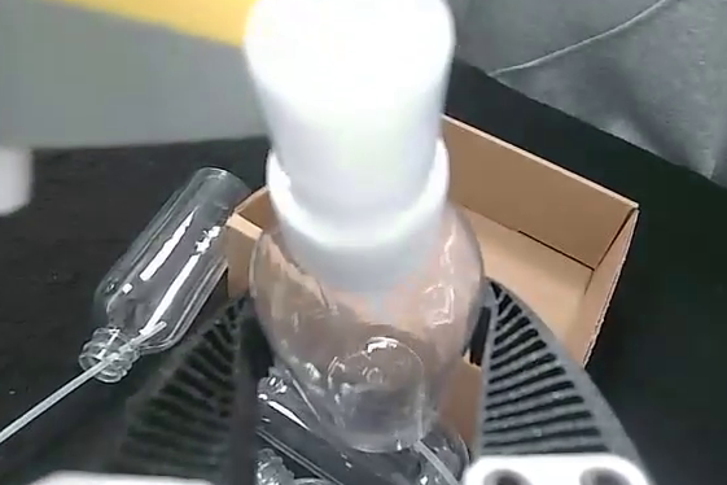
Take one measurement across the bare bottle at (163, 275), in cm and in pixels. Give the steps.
True size ≈ 4.1 cm
Edge pixels: (128, 249), (203, 305)
Apparent size = √((203 - 128)² + (305 - 249)²) = 94 px
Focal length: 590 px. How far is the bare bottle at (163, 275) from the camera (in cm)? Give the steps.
Distance = focal length × true size / apparent size = 590 × 4.1 / 94 = 25.7 cm
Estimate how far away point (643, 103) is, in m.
0.439
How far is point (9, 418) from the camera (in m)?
0.231
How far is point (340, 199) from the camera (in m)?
0.077
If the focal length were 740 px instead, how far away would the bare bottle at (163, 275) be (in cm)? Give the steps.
Distance = focal length × true size / apparent size = 740 × 4.1 / 94 = 32.3 cm
